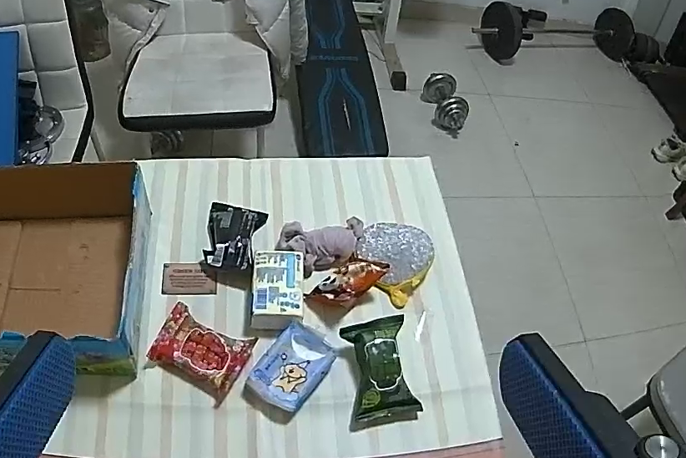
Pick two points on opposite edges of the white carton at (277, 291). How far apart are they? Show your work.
Physical span ≈ 9.8 cm
Endpoints: (277, 250), (277, 328)
Span in the image = 328 - 250 = 78 px
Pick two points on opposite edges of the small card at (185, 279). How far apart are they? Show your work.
Physical span ≈ 6.8 cm
Endpoints: (162, 279), (213, 279)
Span in the image = 213 - 162 = 51 px
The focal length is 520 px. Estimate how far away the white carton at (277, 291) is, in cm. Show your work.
Depth = focal length * physical span / span in the image = 520 * 9.8 / 78 = 65.3 cm
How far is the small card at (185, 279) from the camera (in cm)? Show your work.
Depth = focal length * physical span / span in the image = 520 * 6.8 / 51 = 69.3 cm
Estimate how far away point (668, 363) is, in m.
0.869
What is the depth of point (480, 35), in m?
2.314
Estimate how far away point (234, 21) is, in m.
1.510
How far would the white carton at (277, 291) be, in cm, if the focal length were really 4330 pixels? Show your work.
Depth = focal length * physical span / span in the image = 4330 * 9.8 / 78 = 544.0 cm
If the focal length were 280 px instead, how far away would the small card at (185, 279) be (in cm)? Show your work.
Depth = focal length * physical span / span in the image = 280 * 6.8 / 51 = 37.3 cm
